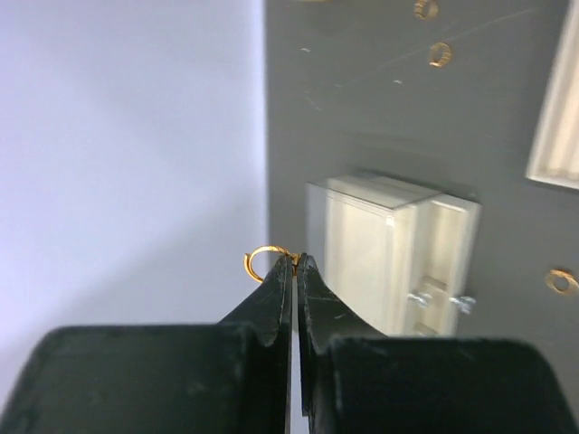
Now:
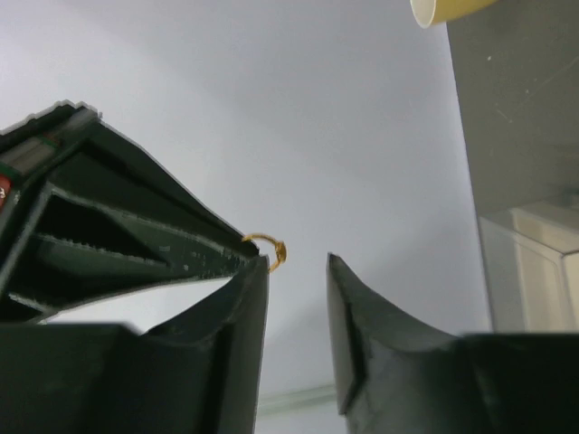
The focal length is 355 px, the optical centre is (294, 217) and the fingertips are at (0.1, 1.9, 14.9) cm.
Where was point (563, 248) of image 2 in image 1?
[390, 205]
